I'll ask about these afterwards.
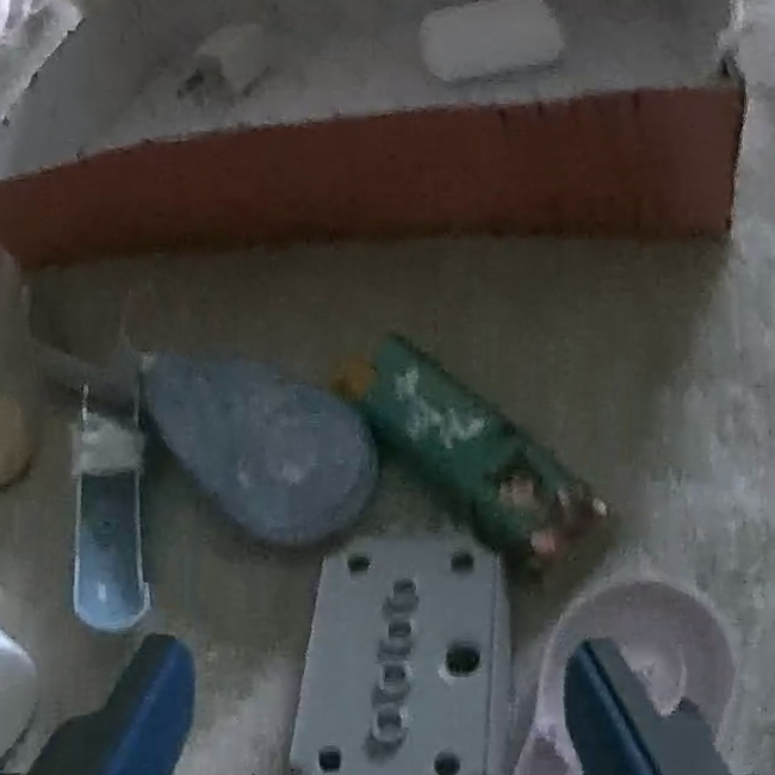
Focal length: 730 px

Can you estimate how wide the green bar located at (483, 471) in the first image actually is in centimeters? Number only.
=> 2.6
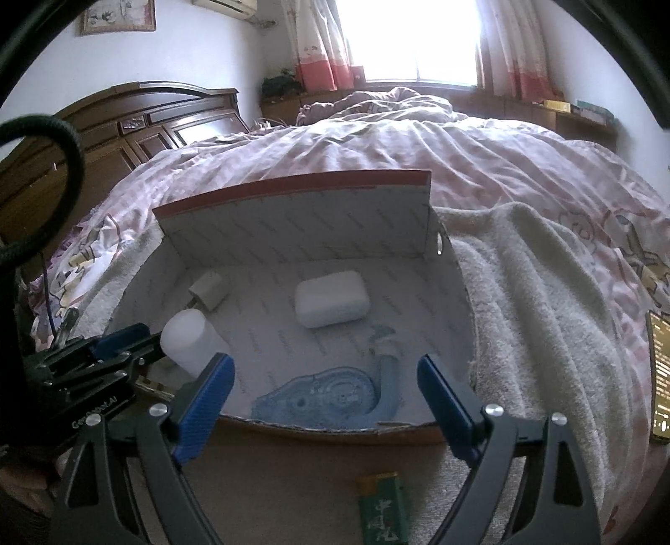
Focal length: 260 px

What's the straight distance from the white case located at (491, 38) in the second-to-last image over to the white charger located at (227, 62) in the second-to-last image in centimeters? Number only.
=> 11.6
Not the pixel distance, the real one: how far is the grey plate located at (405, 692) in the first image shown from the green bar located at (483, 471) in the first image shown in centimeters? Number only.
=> 5.2
